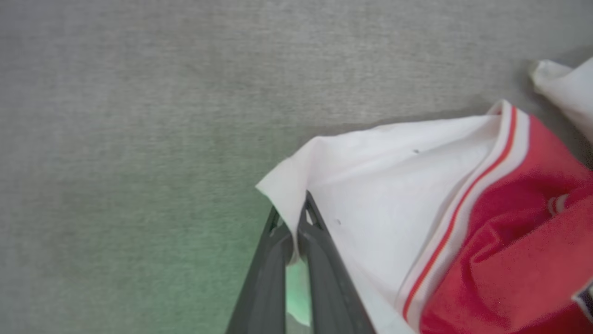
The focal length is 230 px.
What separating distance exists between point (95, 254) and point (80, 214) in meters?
0.021

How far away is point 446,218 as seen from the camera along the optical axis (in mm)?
119

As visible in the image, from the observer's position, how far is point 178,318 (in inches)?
4.43

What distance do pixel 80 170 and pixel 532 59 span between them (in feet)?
0.854

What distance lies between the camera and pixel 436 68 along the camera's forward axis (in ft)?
0.409

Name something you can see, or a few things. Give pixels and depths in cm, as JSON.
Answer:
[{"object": "white sleeve", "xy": [394, 176], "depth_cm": 11.6}]

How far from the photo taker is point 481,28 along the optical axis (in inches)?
5.07

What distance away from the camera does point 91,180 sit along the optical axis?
0.106 m

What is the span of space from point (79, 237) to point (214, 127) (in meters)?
0.083

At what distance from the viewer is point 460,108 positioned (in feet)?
0.413

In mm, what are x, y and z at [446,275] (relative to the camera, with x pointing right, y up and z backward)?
(78, -59, -116)

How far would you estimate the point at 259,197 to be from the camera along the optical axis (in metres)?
0.115

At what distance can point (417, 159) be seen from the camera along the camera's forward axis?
117mm

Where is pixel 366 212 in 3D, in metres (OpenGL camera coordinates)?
(0.035, -0.025, -0.113)

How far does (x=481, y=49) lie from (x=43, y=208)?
0.809ft
